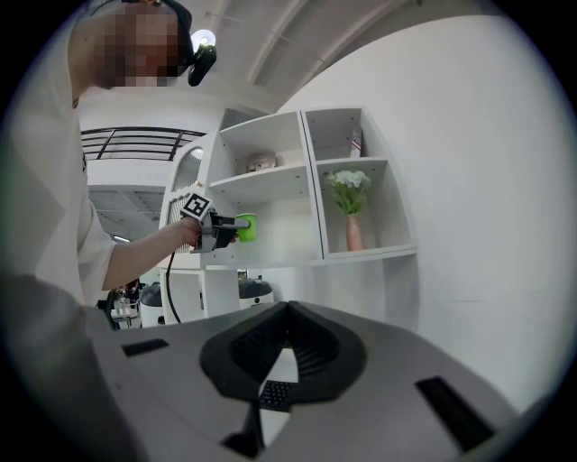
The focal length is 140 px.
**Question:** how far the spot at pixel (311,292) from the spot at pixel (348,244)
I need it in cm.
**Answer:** 73.1 centimeters

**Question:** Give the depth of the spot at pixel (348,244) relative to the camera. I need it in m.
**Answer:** 0.447 meters

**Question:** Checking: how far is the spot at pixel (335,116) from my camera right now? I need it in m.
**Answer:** 0.496 meters

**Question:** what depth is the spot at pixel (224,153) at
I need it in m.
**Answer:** 0.601 meters

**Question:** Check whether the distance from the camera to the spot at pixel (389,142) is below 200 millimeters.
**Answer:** no

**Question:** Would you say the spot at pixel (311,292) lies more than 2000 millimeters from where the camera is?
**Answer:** no

